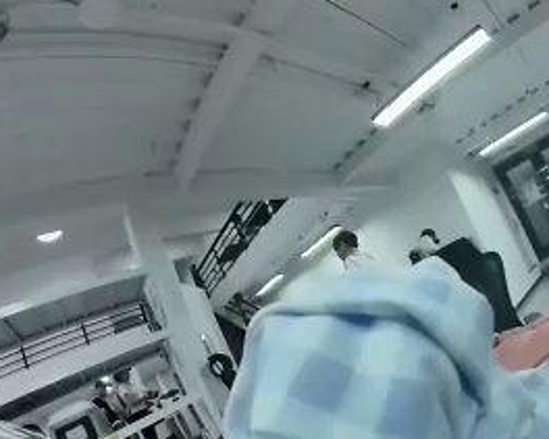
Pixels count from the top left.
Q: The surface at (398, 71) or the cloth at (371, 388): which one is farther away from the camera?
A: The surface at (398, 71) is the more distant one.
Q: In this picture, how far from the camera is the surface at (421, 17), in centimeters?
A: Depth: 234.0 centimeters.
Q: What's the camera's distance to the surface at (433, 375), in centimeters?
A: That's 7.3 centimeters.
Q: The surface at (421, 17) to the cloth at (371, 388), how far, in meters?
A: My estimate is 3.060 meters.
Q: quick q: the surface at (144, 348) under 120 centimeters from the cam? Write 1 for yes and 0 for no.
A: 0
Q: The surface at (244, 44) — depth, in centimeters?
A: Around 214.6 centimeters.
